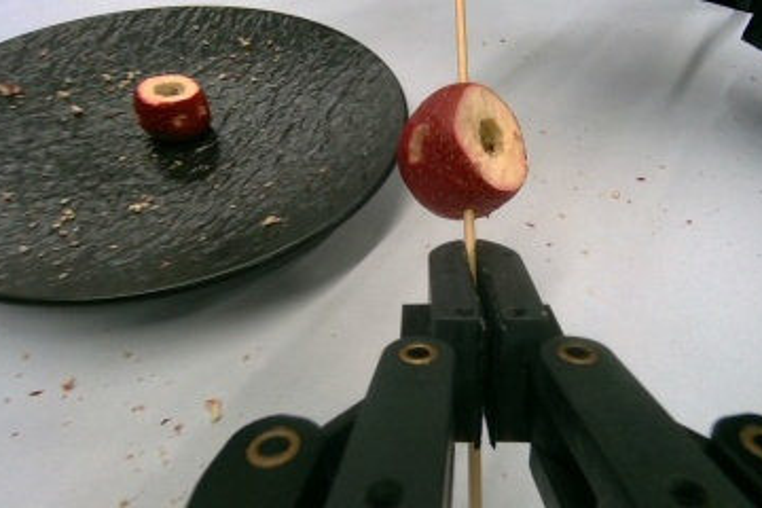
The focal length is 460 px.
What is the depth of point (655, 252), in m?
0.197
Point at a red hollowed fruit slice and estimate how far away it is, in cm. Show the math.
Position in the image: (462, 149)
Endpoints: (427, 100), (497, 206)
Span in pixels = √((497 − 427)² + (206 − 100)²) = 127 px
Real span ≈ 2.4 cm
Depth = focal length × real span ÷ span in pixels = 460 × 2.4 ÷ 127 = 8.7 cm
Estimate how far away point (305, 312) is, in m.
0.165
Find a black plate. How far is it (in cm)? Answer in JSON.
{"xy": [119, 216], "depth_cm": 17.2}
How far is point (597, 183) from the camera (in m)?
0.225
